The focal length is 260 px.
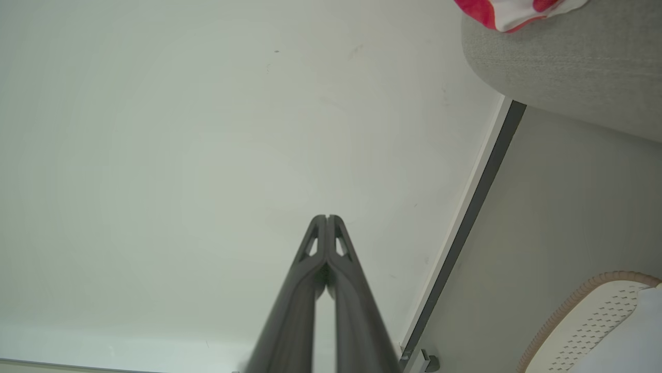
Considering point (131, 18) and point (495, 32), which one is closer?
point (495, 32)

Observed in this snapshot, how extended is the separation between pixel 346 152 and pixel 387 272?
0.437 m

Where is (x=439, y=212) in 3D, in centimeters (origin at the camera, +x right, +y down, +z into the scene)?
(31.4, 1.8, 73.0)

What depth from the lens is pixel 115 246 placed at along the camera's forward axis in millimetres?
721

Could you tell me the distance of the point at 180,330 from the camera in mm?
923

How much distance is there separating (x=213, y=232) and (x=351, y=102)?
51.0cm

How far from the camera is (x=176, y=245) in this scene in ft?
2.406

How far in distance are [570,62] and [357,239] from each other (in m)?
0.627

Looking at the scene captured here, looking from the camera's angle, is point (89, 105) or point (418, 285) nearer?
point (89, 105)

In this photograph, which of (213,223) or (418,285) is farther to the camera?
(418,285)

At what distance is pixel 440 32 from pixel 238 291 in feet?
2.940

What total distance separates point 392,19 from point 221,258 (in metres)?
0.749

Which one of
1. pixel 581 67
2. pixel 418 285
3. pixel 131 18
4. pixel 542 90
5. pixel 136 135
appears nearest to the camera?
pixel 581 67

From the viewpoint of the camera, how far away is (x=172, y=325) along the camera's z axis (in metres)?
0.909

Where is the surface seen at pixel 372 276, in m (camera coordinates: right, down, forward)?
(0.138, 0.233, 0.843)

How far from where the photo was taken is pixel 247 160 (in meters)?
0.620

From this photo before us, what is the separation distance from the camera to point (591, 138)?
443 mm

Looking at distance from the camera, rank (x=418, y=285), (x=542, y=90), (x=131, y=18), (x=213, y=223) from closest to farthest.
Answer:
(x=542, y=90), (x=131, y=18), (x=213, y=223), (x=418, y=285)

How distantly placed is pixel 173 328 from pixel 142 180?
60.4 centimetres

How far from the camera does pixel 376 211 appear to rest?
2.347ft

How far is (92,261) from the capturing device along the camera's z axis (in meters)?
0.745

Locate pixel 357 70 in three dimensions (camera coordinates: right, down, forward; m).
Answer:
(0.056, -0.288, 0.534)

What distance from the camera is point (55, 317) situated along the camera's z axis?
861 mm
